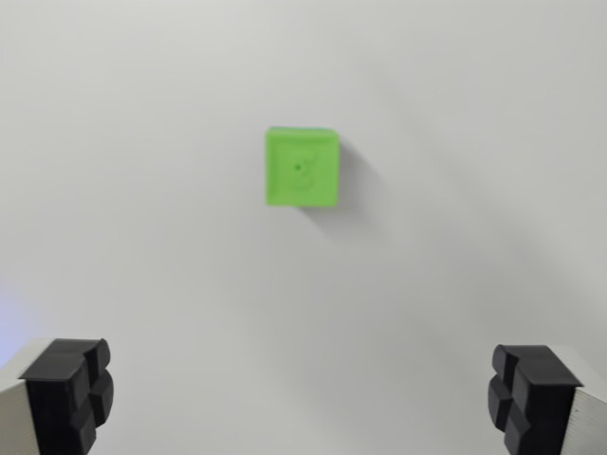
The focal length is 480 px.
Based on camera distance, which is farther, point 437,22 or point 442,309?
point 442,309

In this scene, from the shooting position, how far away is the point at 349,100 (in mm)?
443

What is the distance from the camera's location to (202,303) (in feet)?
1.626

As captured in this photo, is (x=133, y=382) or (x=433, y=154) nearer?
(x=433, y=154)

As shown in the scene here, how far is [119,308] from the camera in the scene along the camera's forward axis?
1.624 ft

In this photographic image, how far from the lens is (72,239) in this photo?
47.4 centimetres

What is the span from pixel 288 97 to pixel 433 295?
0.247 m

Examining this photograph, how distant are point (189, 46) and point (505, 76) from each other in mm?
286

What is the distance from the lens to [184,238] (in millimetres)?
476

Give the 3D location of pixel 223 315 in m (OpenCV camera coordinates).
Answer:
(-0.092, 0.089, 0.500)

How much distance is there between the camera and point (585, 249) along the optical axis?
48.6 centimetres

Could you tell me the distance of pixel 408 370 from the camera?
52.1cm

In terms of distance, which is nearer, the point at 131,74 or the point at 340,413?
the point at 131,74

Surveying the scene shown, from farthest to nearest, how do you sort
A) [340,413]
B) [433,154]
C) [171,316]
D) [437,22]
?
[340,413] → [171,316] → [433,154] → [437,22]

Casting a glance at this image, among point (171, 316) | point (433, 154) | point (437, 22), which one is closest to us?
point (437, 22)

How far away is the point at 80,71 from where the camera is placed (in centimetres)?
43.3

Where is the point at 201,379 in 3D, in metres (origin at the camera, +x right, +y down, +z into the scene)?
(-0.119, 0.162, 0.520)

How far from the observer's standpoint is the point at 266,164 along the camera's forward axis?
13.93 inches

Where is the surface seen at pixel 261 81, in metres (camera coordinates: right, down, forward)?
(-0.046, -0.135, 0.437)

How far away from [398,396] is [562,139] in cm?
31.2

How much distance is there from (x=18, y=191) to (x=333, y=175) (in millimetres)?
312

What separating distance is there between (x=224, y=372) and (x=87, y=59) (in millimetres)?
334

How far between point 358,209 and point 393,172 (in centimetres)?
4.8
